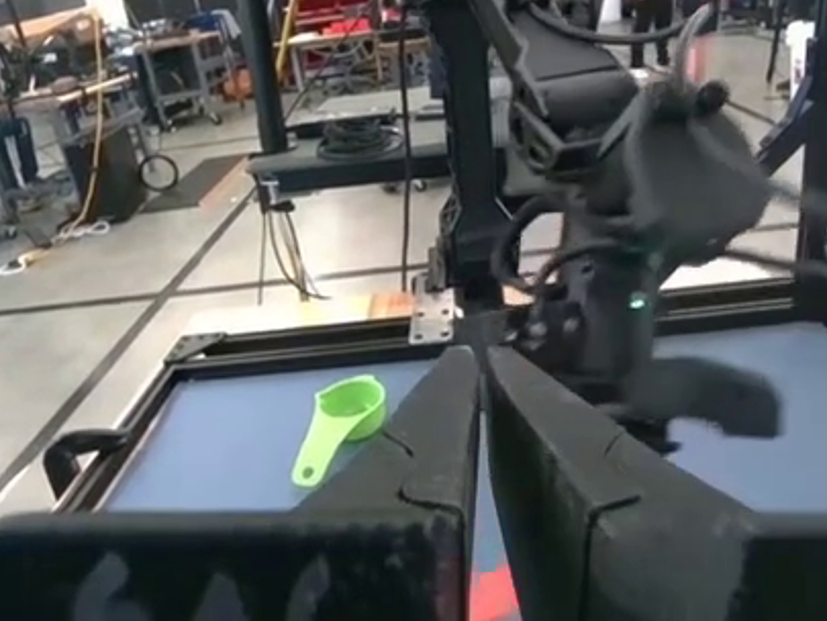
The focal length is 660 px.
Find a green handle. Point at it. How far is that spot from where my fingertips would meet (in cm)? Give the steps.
Where the fingertips would meet: at (481, 375), depth ≈ 11.0 cm
Green handle: at (329, 427), depth ≈ 60.7 cm
Ahead = object depth − fingertip depth = 60.7 − 11.0 = 49.7 cm
Right of the fingertips ≈ -9.3 cm
Down from the fingertips ≈ 13.5 cm
Straight-line distance = √(ahead² + right² + down²) = √(49.7² + (-9.3)² + 13.5²) = 52.3 cm
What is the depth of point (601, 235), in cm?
34.1
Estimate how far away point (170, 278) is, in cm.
339.9
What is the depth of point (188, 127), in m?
6.017
